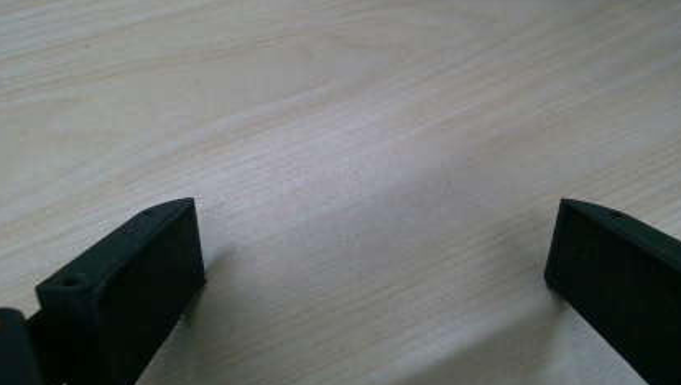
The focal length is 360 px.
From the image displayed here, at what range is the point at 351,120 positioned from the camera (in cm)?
10.4

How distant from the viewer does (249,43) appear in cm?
11.6

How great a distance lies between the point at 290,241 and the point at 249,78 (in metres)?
0.054

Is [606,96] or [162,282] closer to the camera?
[162,282]

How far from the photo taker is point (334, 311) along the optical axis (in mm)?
83

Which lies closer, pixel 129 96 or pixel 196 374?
pixel 196 374

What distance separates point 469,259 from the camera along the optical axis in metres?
0.089

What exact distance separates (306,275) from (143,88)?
7.6 cm

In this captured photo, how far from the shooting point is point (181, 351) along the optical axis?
7.4cm

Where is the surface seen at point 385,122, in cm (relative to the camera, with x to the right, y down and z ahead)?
(1.3, -2.0, 10.3)

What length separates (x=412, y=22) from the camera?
0.396 ft

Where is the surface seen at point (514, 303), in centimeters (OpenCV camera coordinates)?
(4.1, 2.6, 8.4)

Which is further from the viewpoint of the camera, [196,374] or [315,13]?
[315,13]

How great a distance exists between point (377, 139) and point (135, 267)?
6.7 centimetres

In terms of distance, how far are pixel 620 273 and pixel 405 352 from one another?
45 mm

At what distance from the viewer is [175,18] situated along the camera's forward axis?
12.0 cm

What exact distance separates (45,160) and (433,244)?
10.7cm

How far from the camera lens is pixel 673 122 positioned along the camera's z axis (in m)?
0.107

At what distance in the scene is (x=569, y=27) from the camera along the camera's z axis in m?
0.122

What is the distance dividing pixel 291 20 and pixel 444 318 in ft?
0.340

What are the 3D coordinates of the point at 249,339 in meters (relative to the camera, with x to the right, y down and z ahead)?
(-0.021, 0.033, 0.081)
